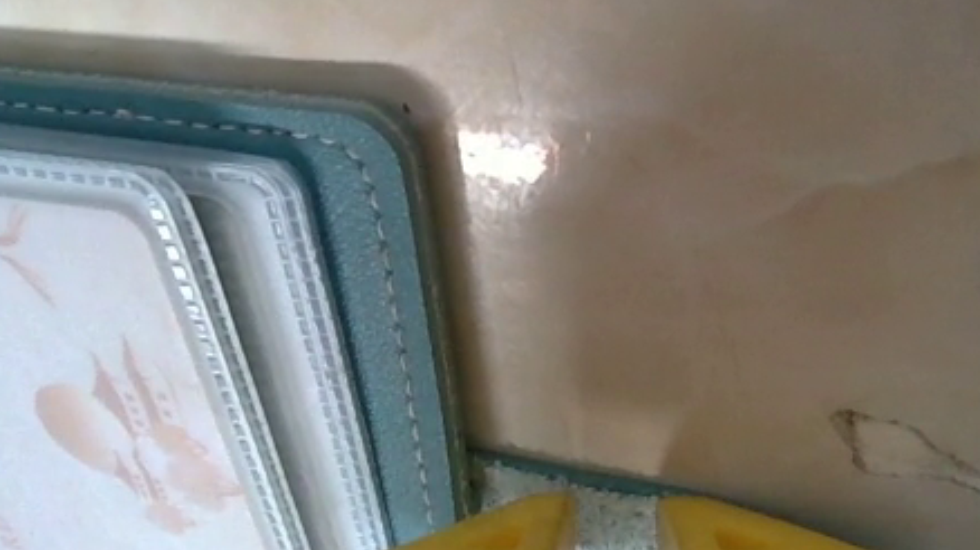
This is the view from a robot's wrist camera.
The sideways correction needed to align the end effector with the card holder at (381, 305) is 0.022 m left.
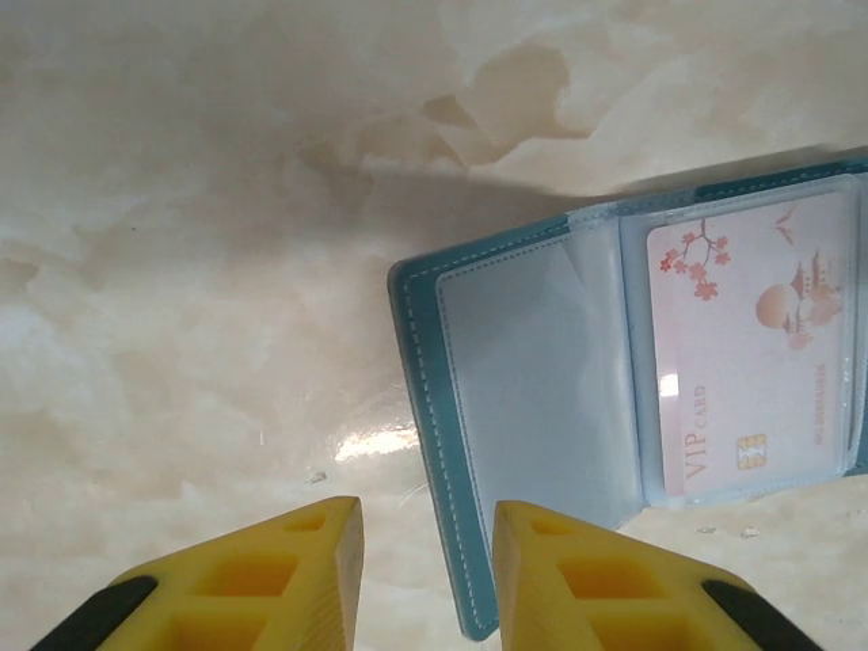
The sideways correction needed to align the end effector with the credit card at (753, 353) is 0.094 m right.
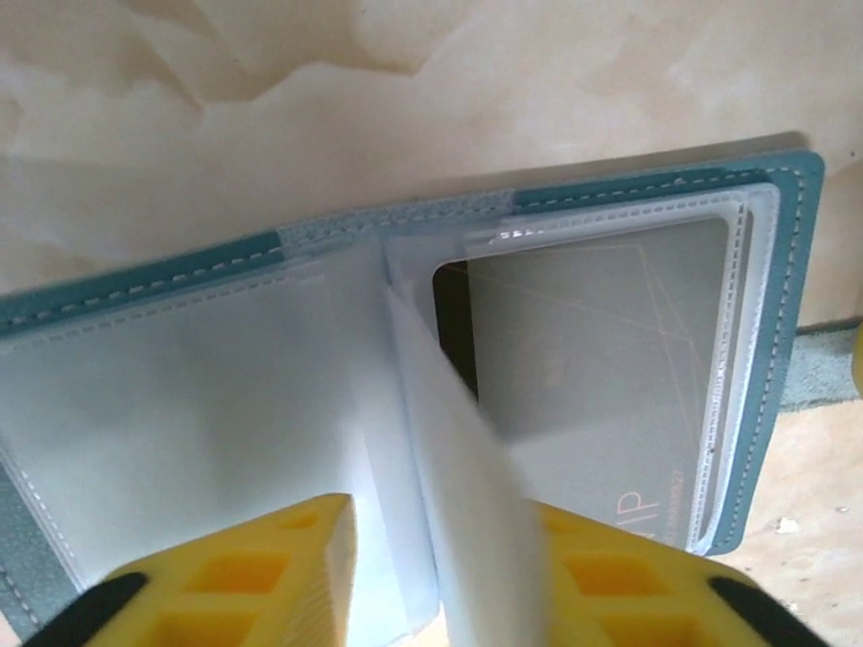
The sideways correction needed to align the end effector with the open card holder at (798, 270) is 0.074 m right.
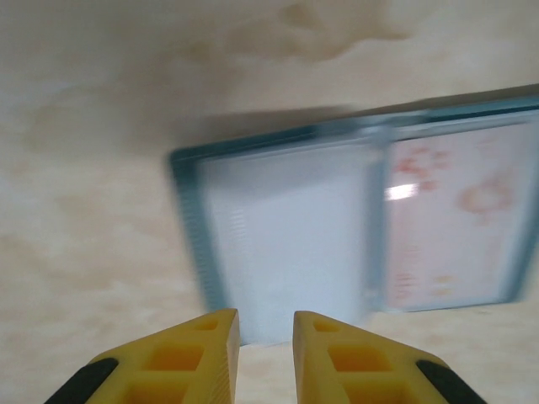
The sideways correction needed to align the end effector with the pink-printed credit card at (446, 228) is 0.078 m right.
